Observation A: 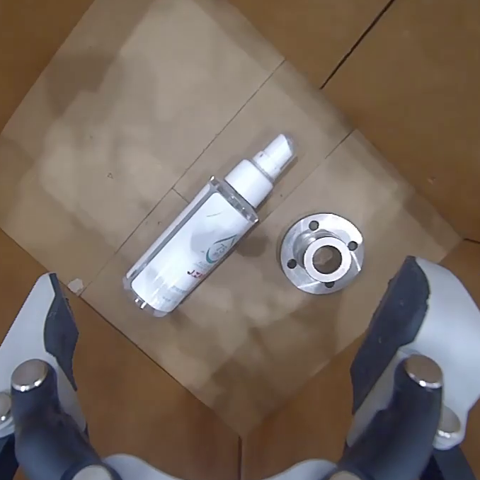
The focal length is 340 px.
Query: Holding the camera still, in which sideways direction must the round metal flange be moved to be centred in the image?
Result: Left
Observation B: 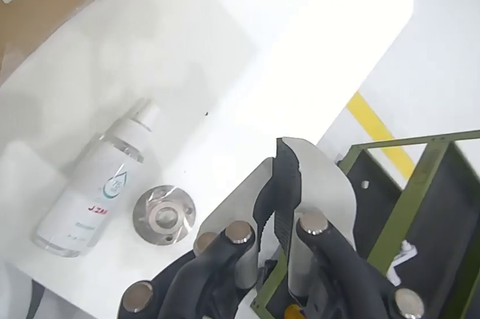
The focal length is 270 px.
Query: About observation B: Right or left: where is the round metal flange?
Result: Left
